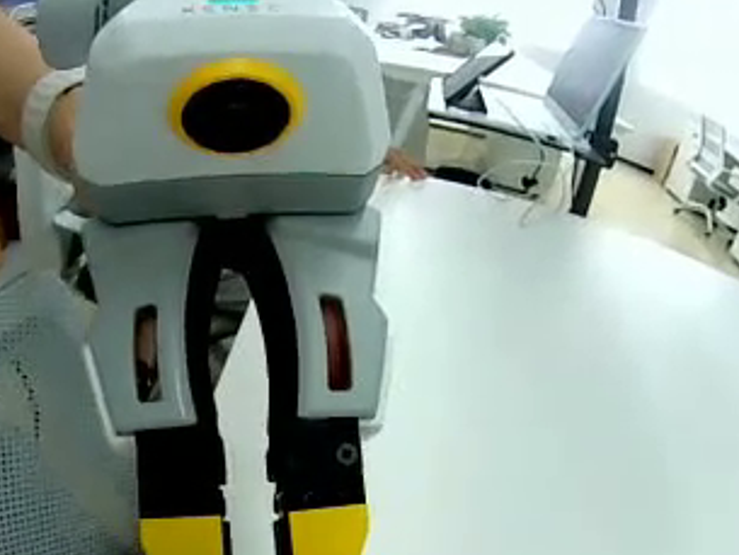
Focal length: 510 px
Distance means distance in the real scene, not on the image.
The Euclidean distance from point (543, 551) to point (558, 292) measures 34.2 cm.
Looking at point (543, 551) and point (592, 372), the one further back is point (592, 372).
Of point (204, 199) and point (376, 3), the more remote from the camera is point (376, 3).
